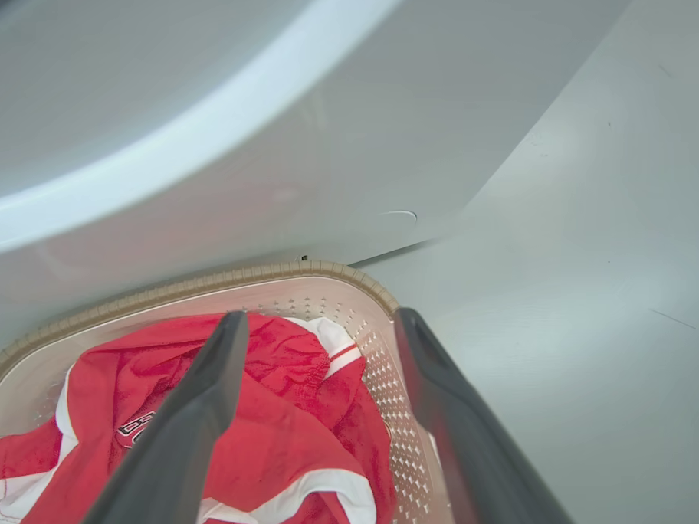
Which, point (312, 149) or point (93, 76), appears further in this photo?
point (312, 149)

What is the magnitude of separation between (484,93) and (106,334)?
0.27m

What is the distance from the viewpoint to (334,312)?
285mm

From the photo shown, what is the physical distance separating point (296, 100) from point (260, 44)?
22 millimetres

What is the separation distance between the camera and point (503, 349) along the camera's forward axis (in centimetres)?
39.1

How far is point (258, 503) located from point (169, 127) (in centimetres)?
19.8

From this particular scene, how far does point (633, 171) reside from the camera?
1.612 feet

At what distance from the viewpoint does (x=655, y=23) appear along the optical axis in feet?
1.98

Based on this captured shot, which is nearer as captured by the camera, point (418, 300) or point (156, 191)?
point (156, 191)

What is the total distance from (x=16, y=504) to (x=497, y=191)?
511 millimetres

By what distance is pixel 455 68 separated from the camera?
0.15m

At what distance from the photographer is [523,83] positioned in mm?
186

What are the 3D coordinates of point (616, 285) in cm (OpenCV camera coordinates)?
(29.5, 2.6, 43.2)

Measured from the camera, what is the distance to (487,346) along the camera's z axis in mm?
391

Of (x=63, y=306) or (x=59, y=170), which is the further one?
(x=63, y=306)

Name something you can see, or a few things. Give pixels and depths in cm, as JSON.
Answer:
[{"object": "basket", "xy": [300, 302], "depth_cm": 27.9}, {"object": "clothes", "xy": [285, 445], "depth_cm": 21.4}]

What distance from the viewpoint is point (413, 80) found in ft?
0.49

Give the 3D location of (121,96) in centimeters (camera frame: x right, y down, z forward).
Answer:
(-8.1, -5.9, 12.4)
